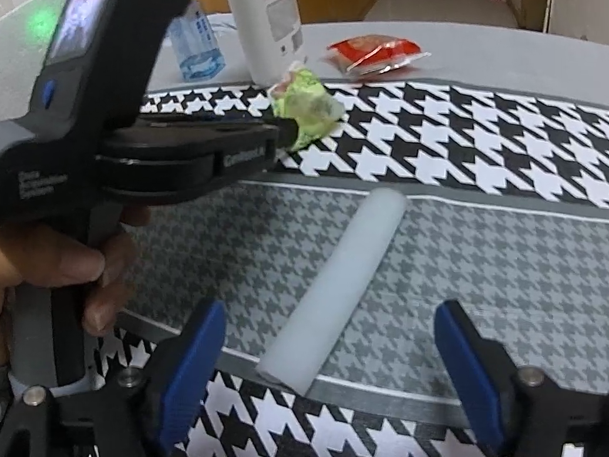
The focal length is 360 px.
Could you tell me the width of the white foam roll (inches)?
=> 0.8
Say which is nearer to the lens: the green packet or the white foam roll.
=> white foam roll
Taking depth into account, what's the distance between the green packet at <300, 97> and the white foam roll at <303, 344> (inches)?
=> 6.2
